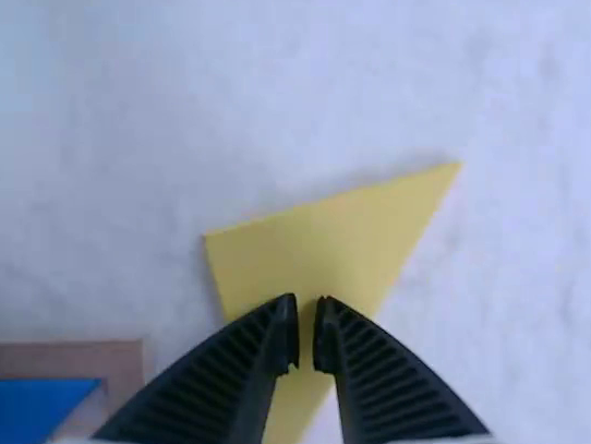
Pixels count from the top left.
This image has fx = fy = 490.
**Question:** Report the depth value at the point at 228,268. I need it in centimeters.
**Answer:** 14.7 cm

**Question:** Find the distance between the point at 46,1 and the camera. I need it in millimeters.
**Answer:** 145 mm

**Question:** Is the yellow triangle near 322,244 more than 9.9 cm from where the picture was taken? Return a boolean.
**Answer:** true

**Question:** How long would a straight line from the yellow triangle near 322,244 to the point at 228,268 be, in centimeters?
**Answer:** 2.9 cm

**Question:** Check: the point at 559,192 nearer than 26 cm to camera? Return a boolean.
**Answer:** true

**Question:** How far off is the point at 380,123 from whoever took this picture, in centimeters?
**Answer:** 14.3 cm

